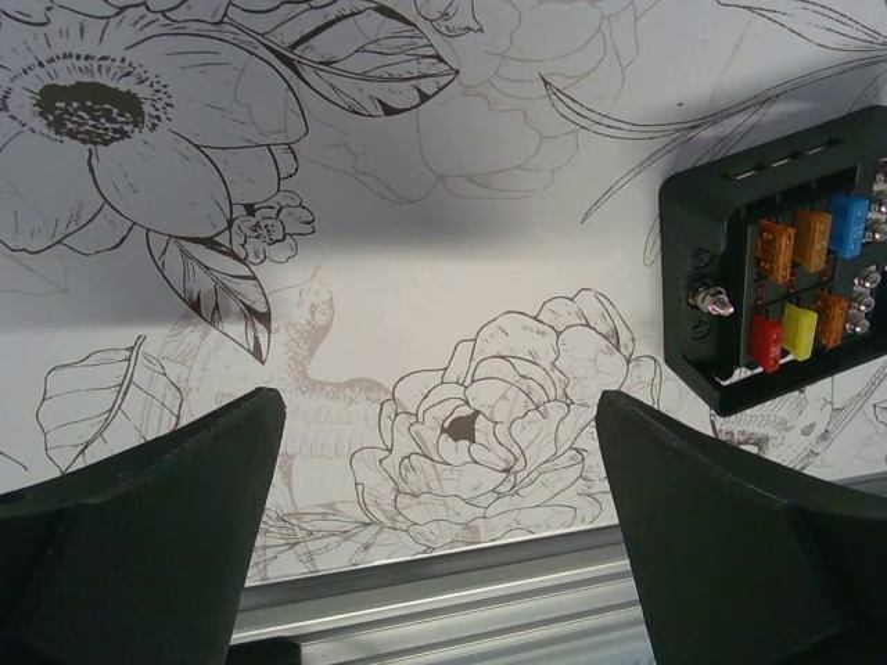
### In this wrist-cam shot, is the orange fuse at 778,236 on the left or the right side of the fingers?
Right, judging by the image.

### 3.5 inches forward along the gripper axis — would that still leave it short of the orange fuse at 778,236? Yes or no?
no

